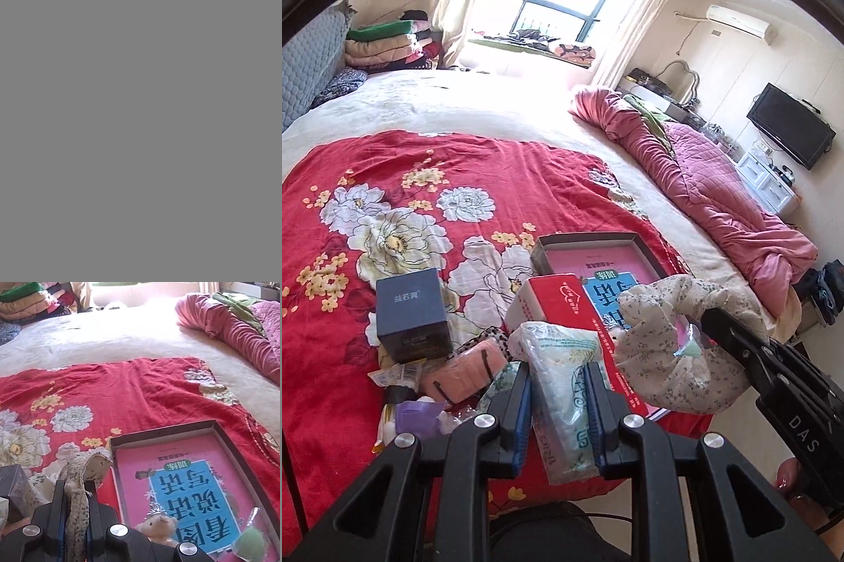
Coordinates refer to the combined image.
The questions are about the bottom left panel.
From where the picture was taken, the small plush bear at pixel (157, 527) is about 26.8 cm away.
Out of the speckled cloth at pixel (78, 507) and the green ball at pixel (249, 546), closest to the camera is the speckled cloth.
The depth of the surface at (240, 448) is 42.2 cm.
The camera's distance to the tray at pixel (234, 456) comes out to 39.4 cm.
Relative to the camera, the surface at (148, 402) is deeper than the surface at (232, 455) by 16.4 cm.
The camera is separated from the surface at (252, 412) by 53.3 cm.
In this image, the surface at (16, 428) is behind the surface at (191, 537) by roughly 21.3 cm.
